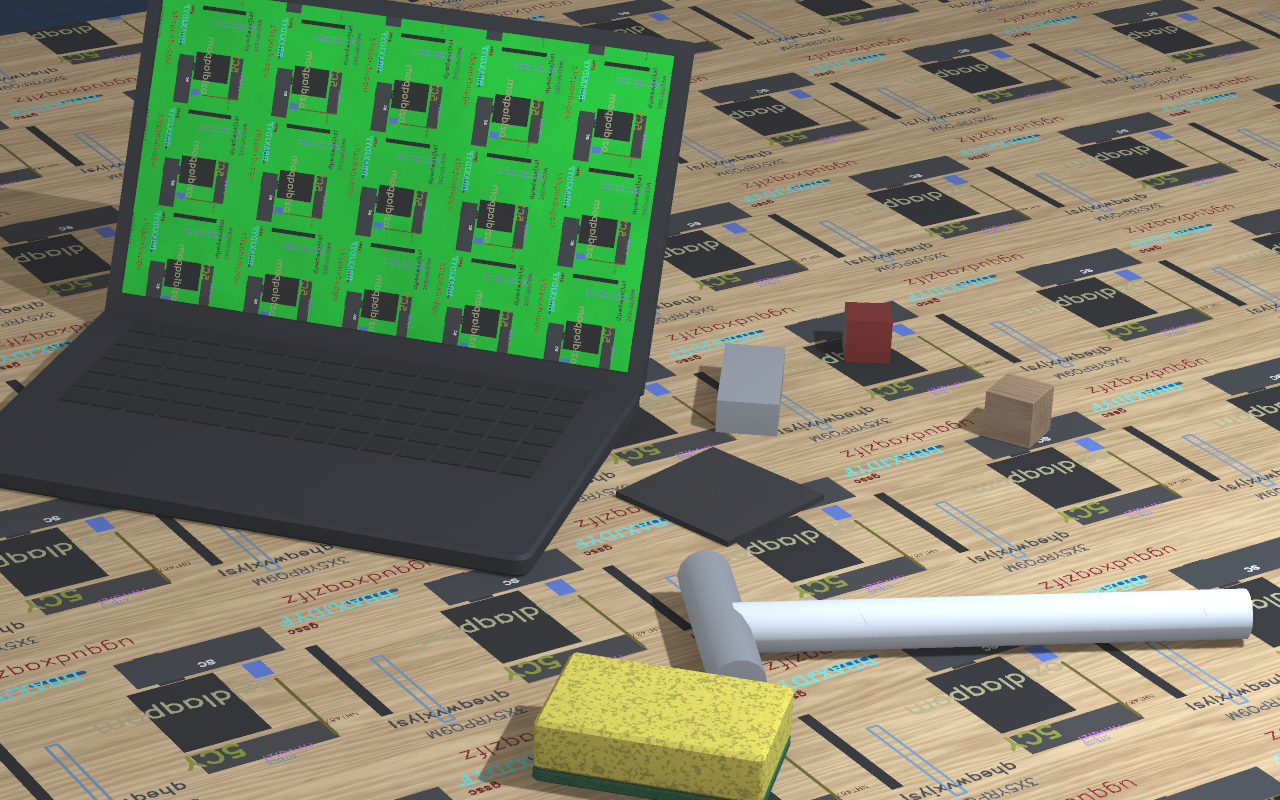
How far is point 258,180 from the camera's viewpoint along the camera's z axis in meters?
2.105

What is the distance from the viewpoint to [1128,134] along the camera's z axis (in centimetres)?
247.3

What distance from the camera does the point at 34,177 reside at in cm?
232.6

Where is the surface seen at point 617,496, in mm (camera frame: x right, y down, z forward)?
(-12, 50, 1966)

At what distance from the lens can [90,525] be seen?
75.34 inches

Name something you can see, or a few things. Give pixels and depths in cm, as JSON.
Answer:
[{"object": "block", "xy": [750, 390], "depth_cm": 204.8}, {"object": "sponge", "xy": [661, 731], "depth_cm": 169.1}]

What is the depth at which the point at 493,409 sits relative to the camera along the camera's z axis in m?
2.026

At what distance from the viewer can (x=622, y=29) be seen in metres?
2.613

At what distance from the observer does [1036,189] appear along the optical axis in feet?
7.805

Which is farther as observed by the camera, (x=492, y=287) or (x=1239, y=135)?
(x=1239, y=135)

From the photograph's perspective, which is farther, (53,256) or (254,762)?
(53,256)

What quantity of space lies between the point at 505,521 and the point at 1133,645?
0.321 m

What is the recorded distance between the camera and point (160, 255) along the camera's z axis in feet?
6.953

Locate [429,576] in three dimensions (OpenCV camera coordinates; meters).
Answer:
(-0.105, 0.088, 1.880)

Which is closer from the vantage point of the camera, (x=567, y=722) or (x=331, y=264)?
(x=567, y=722)

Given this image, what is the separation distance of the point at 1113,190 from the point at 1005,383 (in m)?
0.370

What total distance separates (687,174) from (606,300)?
0.332m

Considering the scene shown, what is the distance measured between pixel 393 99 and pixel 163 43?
0.139 m
